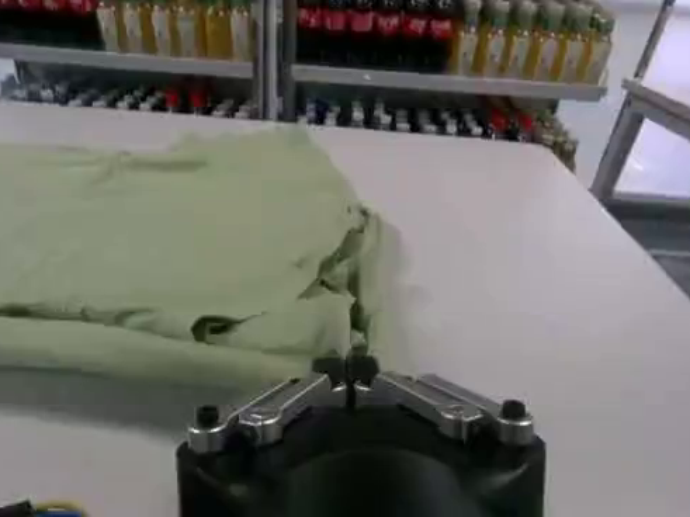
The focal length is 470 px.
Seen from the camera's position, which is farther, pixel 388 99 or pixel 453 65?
pixel 388 99

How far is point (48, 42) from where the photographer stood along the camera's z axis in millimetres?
1268

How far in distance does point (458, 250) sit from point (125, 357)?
0.951 ft

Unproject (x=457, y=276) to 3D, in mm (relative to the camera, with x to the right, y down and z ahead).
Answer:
(92, 15, 385)

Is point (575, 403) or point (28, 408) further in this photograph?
point (575, 403)

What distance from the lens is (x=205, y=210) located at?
0.410 metres

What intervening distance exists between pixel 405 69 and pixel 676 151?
4.943 feet

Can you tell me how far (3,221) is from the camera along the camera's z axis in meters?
0.382

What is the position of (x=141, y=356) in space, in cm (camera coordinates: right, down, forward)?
(-10.4, 5.0, 23.2)

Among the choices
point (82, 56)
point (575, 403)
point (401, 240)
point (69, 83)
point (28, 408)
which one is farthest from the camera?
point (69, 83)

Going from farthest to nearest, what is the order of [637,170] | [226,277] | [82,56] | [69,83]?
[637,170] > [69,83] > [82,56] > [226,277]

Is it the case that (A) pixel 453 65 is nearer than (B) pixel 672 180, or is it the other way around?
(A) pixel 453 65

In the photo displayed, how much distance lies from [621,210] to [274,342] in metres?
2.414

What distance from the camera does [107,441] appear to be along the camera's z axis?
228mm

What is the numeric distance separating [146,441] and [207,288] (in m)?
0.105

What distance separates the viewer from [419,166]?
58.0 centimetres

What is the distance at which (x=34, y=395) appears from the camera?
248mm

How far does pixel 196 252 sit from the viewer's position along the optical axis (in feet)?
1.145

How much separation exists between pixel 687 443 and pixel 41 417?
35.3cm

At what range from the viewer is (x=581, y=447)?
0.829 feet

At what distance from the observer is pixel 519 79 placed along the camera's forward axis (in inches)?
51.96

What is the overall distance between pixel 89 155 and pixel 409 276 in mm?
374

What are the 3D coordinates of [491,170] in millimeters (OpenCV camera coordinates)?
(183, -110, 589)
